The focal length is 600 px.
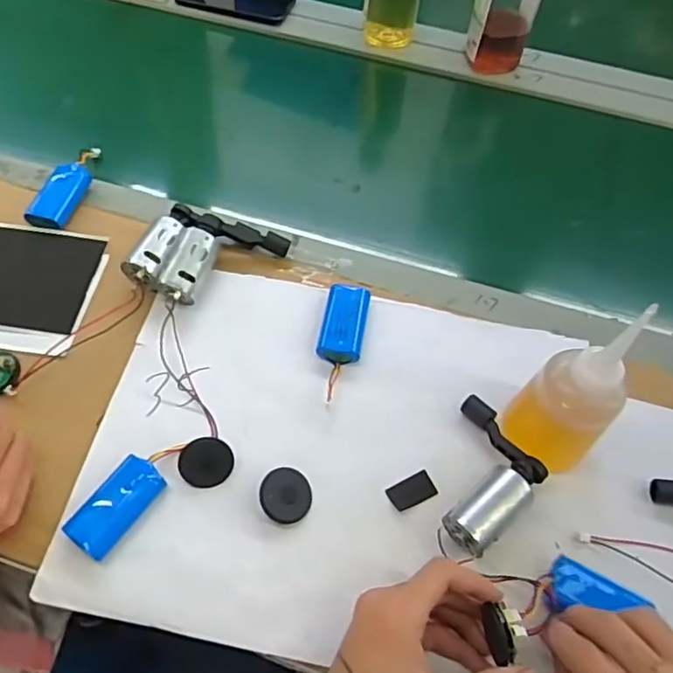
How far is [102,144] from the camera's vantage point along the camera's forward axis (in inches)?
42.35

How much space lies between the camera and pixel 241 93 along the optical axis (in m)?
1.31

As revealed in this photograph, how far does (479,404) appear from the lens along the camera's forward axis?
1.512 ft

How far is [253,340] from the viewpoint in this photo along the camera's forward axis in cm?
49.8

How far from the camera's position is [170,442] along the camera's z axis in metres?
0.45

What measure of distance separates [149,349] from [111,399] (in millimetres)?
50

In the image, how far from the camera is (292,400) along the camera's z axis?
47.1 cm

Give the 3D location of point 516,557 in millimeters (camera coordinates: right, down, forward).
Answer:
(126, 154, 416)

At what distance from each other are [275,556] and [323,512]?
0.04 metres

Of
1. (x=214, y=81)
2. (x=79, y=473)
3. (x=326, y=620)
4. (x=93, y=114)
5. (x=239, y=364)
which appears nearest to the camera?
(x=326, y=620)

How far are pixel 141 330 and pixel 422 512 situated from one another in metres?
0.27

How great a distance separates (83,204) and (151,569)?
355 millimetres

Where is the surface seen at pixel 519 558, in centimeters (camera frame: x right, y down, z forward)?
(12.8, 15.5, 41.7)

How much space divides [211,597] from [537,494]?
0.776 ft

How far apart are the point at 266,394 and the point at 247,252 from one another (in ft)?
0.49

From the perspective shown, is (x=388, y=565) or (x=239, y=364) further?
(x=239, y=364)

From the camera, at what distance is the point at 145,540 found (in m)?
0.41

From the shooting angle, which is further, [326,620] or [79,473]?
[79,473]

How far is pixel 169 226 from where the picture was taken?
0.52m

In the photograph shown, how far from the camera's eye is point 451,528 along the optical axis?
0.41 metres

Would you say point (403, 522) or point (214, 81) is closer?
point (403, 522)

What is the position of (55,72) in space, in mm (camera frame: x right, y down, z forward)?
(-484, -455, 1027)

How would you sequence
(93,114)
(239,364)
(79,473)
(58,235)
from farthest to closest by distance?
(93,114) > (58,235) > (239,364) > (79,473)
